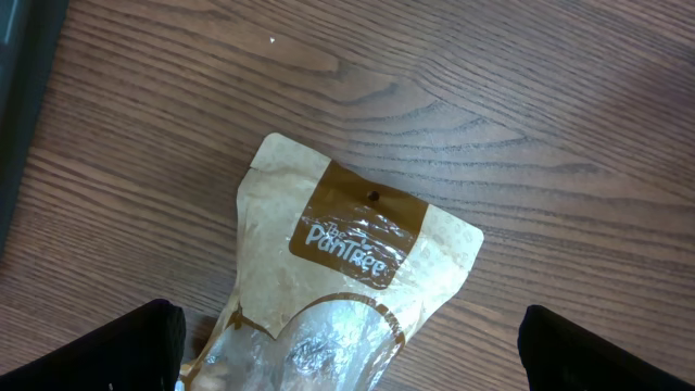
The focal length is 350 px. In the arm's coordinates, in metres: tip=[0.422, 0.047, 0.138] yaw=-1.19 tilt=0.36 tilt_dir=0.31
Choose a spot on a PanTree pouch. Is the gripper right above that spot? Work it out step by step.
PanTree pouch: pixel (355, 255)
Spot straight below the gripper: (342, 232)
Gap right in the picture ≈ 0.008 m
Gap up in the picture ≈ -0.015 m
Picture right, in the arm's axes = (cos(yaw), sin(yaw)) = (cos(-1.19), sin(-1.19)) = (0.372, -0.928)
Picture up, in the arm's axes = (-sin(yaw), cos(yaw)) = (0.928, 0.372)
Move = gap right · picture right + gap up · picture up = 0.008 · (0.372, -0.928) + (-0.015) · (0.928, 0.372) = (-0.011, -0.013) m
Target = tip + move = (0.422, 0.047) + (-0.011, -0.013) = (0.411, 0.034) m
Length of the move = √((-0.011)² + (-0.013)²) = 0.017 m
Lined up (within 0.02 m)? 0.017 < 0.02, so yes
